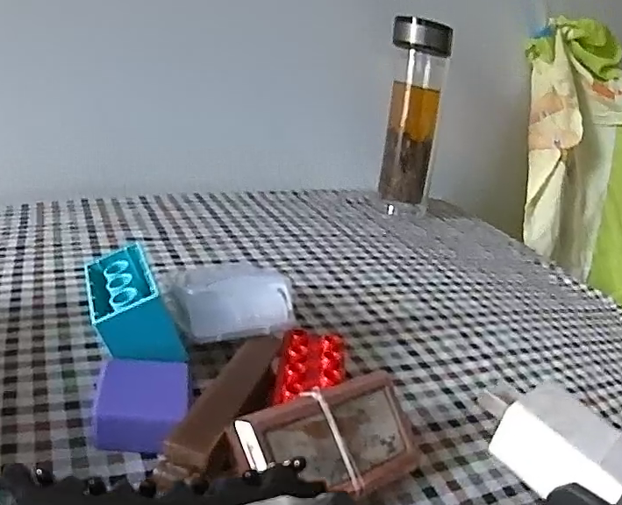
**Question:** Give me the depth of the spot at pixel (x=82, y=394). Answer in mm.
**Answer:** The spot at pixel (x=82, y=394) lies at roughly 213 mm from the camera.

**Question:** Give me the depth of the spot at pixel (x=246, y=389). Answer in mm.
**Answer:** The spot at pixel (x=246, y=389) lies at roughly 203 mm from the camera.

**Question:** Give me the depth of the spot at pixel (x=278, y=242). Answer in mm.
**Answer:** The spot at pixel (x=278, y=242) lies at roughly 433 mm from the camera.

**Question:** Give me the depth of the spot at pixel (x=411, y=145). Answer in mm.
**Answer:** The spot at pixel (x=411, y=145) lies at roughly 564 mm from the camera.

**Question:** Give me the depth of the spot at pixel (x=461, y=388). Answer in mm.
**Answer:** The spot at pixel (x=461, y=388) lies at roughly 283 mm from the camera.

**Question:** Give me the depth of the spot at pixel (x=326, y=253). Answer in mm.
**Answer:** The spot at pixel (x=326, y=253) lies at roughly 431 mm from the camera.

